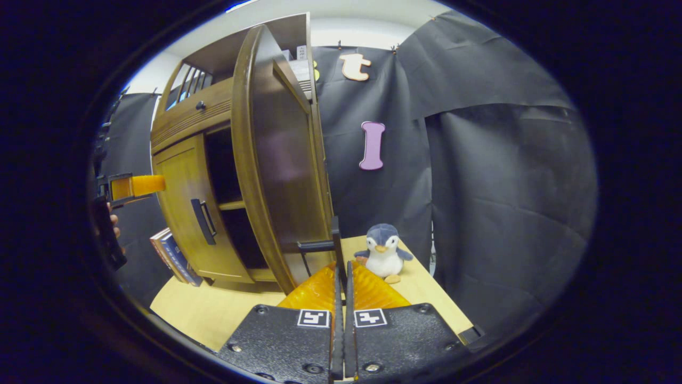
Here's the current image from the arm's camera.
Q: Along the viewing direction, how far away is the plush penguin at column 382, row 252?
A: 18.7 inches
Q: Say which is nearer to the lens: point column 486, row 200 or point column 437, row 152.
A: point column 486, row 200
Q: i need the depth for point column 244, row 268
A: 16.8 inches
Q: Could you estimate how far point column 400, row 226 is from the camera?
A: 43.5 inches
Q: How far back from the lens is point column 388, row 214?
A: 42.4 inches
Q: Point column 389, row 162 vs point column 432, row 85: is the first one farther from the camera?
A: yes
